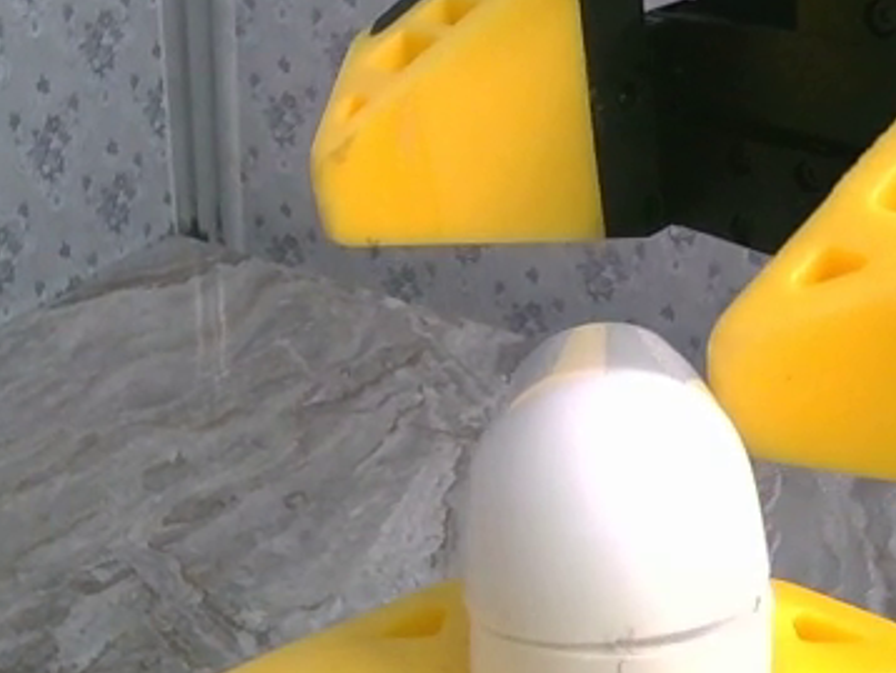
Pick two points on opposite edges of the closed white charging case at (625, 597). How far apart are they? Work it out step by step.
Physical span ~ 2.0 cm
Opposite edges: (464, 597), (769, 597)
Span in pixels = 769 - 464 = 305 px
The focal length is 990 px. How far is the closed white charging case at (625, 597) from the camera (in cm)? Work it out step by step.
Depth = focal length * physical span / span in pixels = 990 * 2.0 / 305 = 6.5 cm
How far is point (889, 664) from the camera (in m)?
0.071
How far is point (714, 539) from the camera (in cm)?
6.3
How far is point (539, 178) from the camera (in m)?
0.178
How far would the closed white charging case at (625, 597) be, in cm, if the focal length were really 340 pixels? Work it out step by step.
Depth = focal length * physical span / span in pixels = 340 * 2.0 / 305 = 2.2 cm
